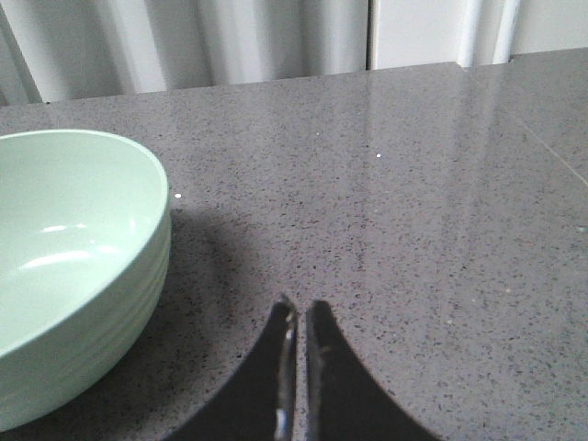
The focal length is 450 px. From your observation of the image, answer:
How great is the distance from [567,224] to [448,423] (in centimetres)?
19.4

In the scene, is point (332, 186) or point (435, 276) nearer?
point (435, 276)

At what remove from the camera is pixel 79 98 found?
61.2cm

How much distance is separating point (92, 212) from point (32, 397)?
155mm

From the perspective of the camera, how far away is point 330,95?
1.830ft

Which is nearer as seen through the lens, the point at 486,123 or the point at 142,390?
the point at 142,390

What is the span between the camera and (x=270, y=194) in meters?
0.40

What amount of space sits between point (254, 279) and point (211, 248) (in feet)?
0.16

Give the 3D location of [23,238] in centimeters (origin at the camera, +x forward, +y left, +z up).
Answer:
(31.9, 19.3, -1.9)

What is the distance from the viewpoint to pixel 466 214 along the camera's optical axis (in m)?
0.36

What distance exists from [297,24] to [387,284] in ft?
1.37

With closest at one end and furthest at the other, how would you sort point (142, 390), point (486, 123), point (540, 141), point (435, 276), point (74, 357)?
point (74, 357), point (142, 390), point (435, 276), point (540, 141), point (486, 123)

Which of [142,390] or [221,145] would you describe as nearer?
[142,390]

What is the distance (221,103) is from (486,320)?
0.40m

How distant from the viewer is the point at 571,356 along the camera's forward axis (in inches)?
9.94

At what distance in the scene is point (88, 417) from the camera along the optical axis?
24.2 centimetres

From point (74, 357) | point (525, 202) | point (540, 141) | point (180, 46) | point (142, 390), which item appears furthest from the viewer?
point (180, 46)

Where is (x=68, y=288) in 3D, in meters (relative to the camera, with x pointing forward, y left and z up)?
(0.307, 0.155, -0.052)

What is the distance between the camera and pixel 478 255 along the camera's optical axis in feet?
1.05

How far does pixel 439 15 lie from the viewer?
575mm

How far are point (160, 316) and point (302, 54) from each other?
44.1 centimetres

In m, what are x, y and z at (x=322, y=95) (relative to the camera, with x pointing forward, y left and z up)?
(0.559, -0.031, 0.144)

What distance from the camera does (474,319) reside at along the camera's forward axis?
0.906 feet
